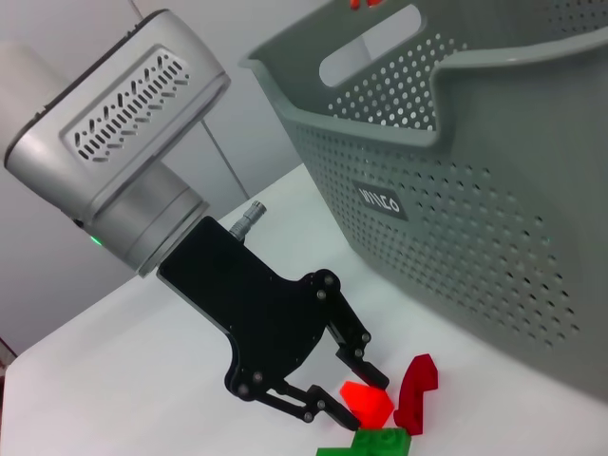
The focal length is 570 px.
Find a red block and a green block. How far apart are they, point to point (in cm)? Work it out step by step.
Red block: pixel (370, 404), depth ~ 35.0 cm
Green block: pixel (383, 442), depth ~ 32.4 cm
Difference across the image ~ 1.4 cm
Depth difference = 35.0 - 32.4 = 2.6 cm
Distance = sqrt(difference across the image**2 + depth difference**2) = sqrt(1.4**2 + 2.6**2) = 3.0 cm
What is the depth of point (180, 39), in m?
0.269
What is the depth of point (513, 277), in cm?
28.2
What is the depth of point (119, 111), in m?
0.262
